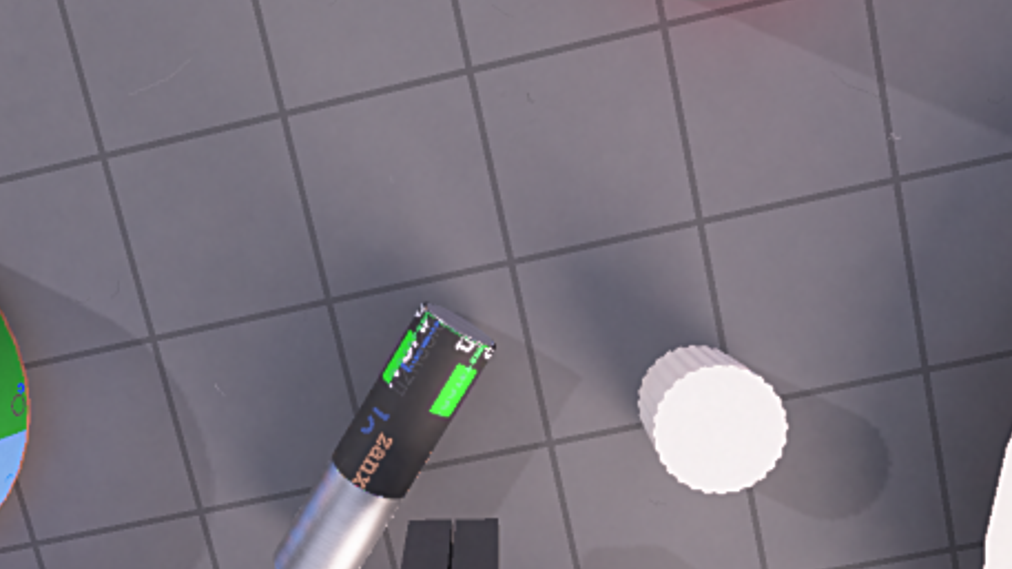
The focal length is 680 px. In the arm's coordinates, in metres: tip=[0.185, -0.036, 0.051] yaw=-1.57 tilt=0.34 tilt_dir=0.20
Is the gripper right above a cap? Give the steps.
Cap: at (711, 419)
Spot straight below the gripper: (470, 504)
Offset right in the picture ≈ 0.049 m
Offset up in the picture ≈ 0.027 m
Picture right, in the arm's axes = (cos(yaw), sin(yaw)) = (cos(-1.57), sin(-1.57)) = (0.001, -1.000)
Picture up, in the arm's axes = (-sin(yaw), cos(yaw)) = (1.000, 0.001)
Move = offset right · picture right + offset up · picture up = 0.049 · (0.001, -1.000) + 0.027 · (1.000, 0.001) = (0.027, -0.049) m
Target = tip + move = (0.185, -0.036) + (0.027, -0.049) = (0.212, -0.085) m
Distance to move = √(0.027² + (-0.049)²) = 0.056 m
Lined up (within 0.02 m)? 0.056 ≥ 0.02, so no
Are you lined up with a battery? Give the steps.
Battery: at (381, 452)
Spot straight below the gripper: (470, 504)
Offset right in the picture ≈ -0.016 m
Offset up in the picture ≈ 0.018 m
Picture right, in the arm's axes = (cos(yaw), sin(yaw)) = (cos(-1.57), sin(-1.57)) = (0.001, -1.000)
Picture up, in the arm's axes = (-sin(yaw), cos(yaw)) = (1.000, 0.001)
Move = offset right · picture right + offset up · picture up = -0.016 · (0.001, -1.000) + 0.018 · (1.000, 0.001) = (0.018, 0.016) m
Target = tip + move = (0.185, -0.036) + (0.018, 0.016) = (0.203, -0.020) m
Distance to move = √(0.018² + 0.016²) = 0.024 m
Lined up (within 0.02 m)? 0.024 ≥ 0.02, so no
